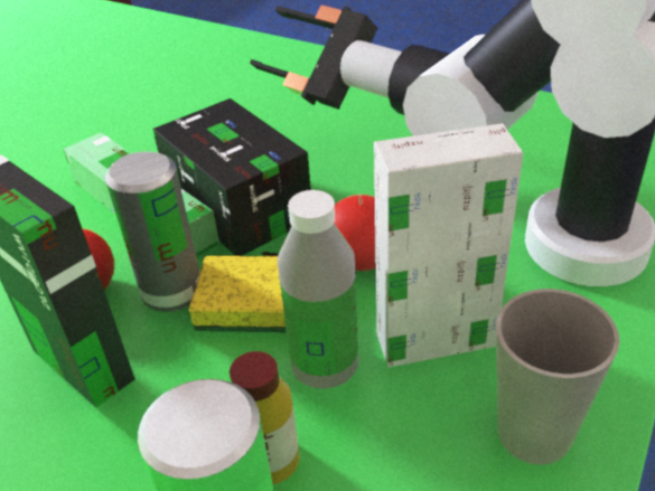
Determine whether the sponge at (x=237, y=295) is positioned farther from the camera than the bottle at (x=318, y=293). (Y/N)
Y
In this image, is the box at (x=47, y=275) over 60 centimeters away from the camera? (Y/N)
N
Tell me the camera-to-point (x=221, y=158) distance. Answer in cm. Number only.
68.5
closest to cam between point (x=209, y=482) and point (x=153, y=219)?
point (x=209, y=482)
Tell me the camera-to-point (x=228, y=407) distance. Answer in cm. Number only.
41.9
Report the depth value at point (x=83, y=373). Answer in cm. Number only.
55.2
